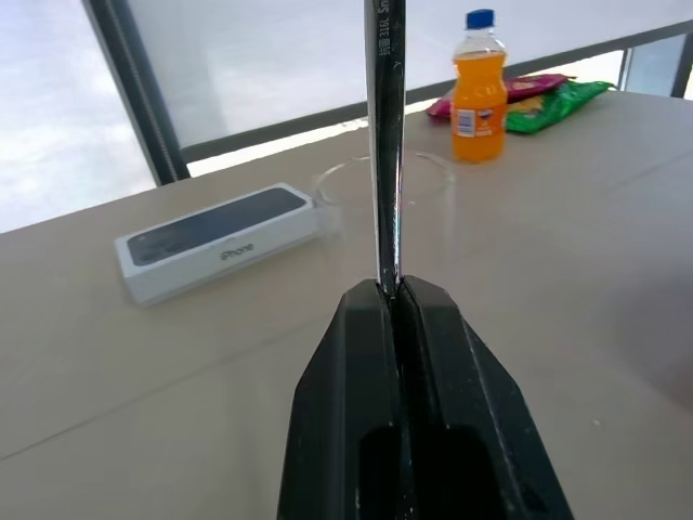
between pixel (62, 139) and pixel (170, 414) which is further from camera
Format: JSON
Answer:
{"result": "pixel (62, 139)"}
Give me the depth of pixel (196, 261). Measure in centimetres. Format: JSON
Answer:
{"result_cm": 35.0}
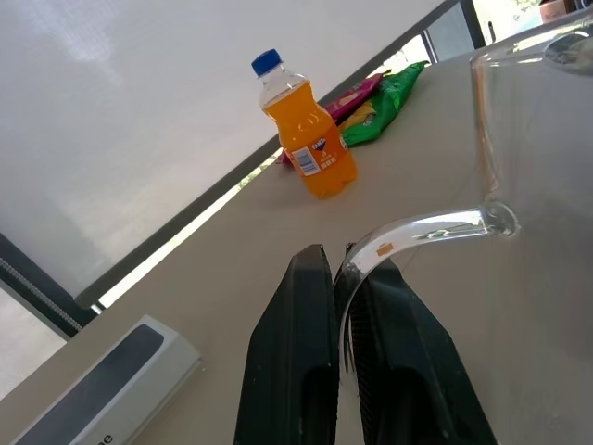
between pixel (154, 92) and pixel (88, 379) which is further from camera
Format: JSON
Answer:
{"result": "pixel (154, 92)"}
Give me the depth of pixel (25, 238). Measure in centimetres. Format: JSON
Answer:
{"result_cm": 58.2}
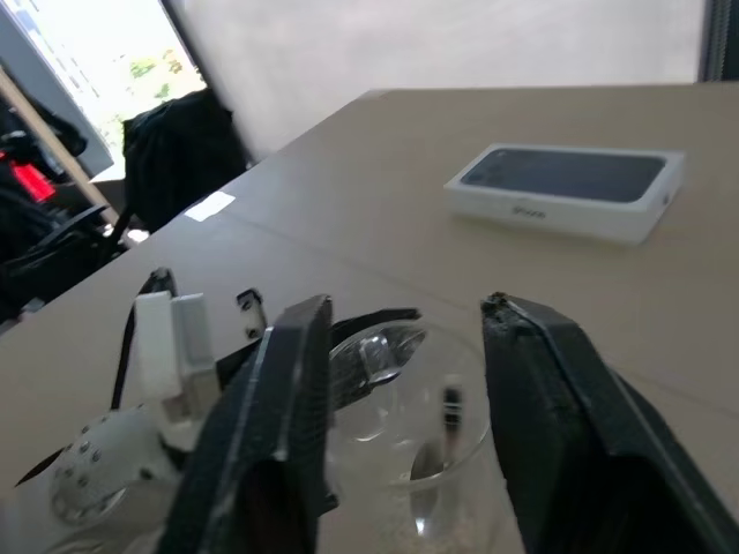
between pixel (304, 238) and pixel (646, 253) which is further from camera
Format: JSON
Answer:
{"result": "pixel (304, 238)"}
Give me the depth of pixel (288, 233). Measure in centimetres. Format: JSON
Answer:
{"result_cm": 54.6}
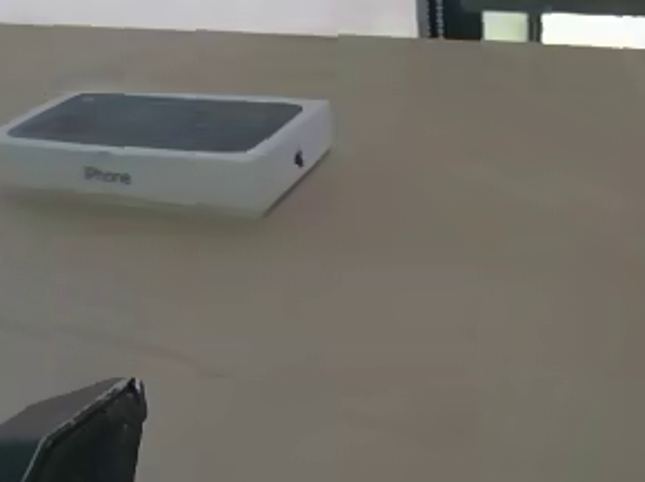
between pixel (350, 7) and pixel (145, 203) which is further from camera
Format: JSON
Answer:
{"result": "pixel (350, 7)"}
Give me the depth of pixel (308, 196). Measure in centimetres. Format: JSON
Answer:
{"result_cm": 46.3}
